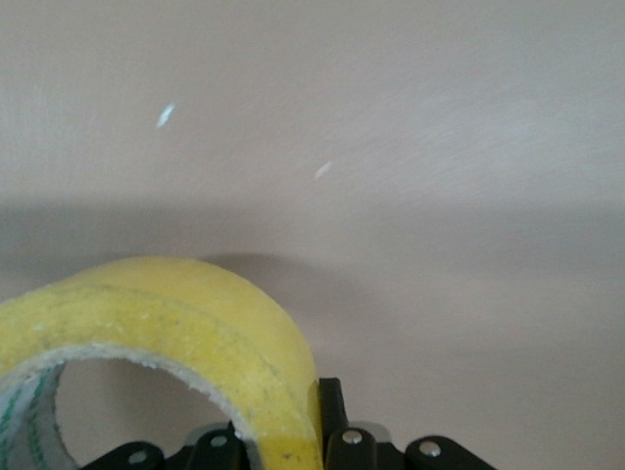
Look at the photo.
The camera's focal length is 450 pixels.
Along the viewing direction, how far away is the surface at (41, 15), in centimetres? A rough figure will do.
~17 centimetres.

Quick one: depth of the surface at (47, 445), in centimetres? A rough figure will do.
~17 centimetres.

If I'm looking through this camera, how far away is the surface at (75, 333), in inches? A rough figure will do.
~4 inches.

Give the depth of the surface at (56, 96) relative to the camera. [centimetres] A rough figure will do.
~18 centimetres.

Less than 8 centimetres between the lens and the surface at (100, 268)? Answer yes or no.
No.

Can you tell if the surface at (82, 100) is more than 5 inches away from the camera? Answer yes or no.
Yes.

